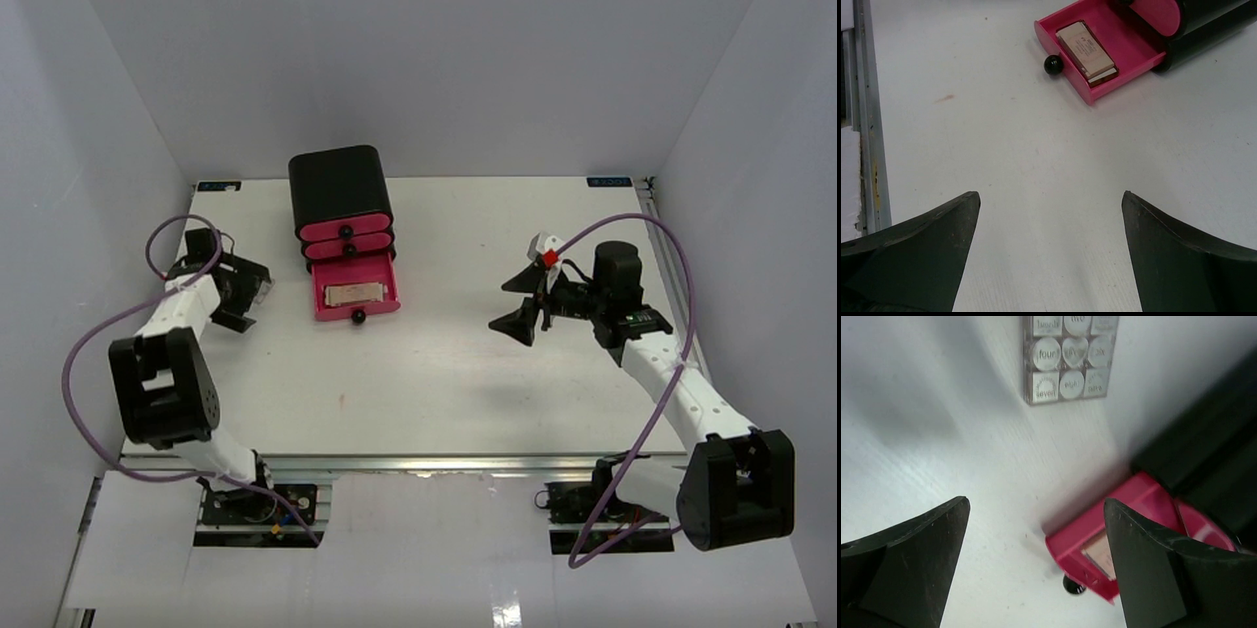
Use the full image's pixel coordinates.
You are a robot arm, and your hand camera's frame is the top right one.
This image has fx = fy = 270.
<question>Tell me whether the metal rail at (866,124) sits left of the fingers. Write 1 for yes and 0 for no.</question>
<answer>1</answer>
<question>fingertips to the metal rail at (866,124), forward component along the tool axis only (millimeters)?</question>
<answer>About 236 mm.</answer>
